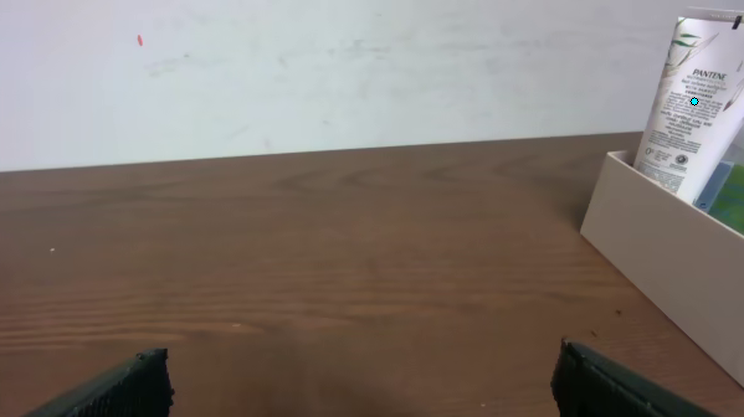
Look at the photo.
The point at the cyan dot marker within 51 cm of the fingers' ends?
Yes.
